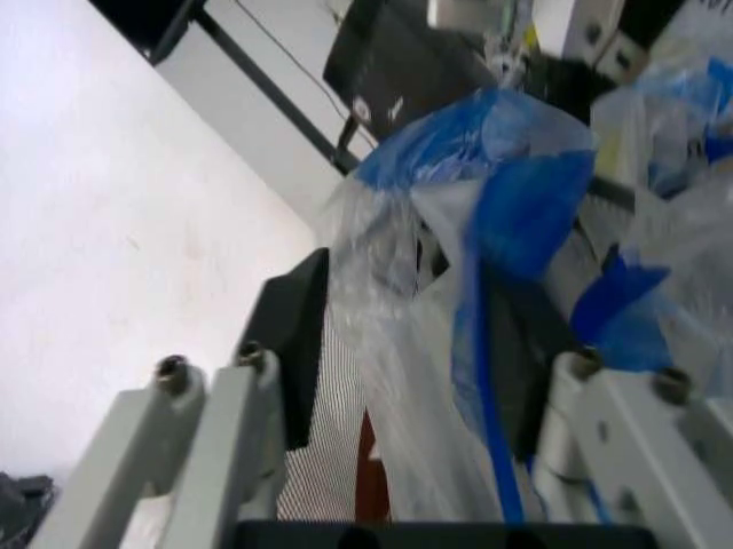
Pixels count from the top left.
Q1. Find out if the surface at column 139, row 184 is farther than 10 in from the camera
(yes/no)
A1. yes

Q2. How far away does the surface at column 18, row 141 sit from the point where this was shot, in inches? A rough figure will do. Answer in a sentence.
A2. The estimated depth of the surface at column 18, row 141 from the camera is 20 in.

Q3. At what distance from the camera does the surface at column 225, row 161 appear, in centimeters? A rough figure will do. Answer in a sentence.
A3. From where the picture was taken, the surface at column 225, row 161 is about 68 cm away.

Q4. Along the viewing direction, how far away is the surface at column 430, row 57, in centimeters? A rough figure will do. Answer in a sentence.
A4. From where the picture was taken, the surface at column 430, row 57 is about 65 cm away.

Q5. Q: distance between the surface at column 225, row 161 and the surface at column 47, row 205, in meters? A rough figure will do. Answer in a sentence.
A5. The distance of the surface at column 225, row 161 from the surface at column 47, row 205 is about 0.27 m.

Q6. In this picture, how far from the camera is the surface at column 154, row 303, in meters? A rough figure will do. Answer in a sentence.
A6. The z-distance from the camera to the surface at column 154, row 303 is 0.51 m.

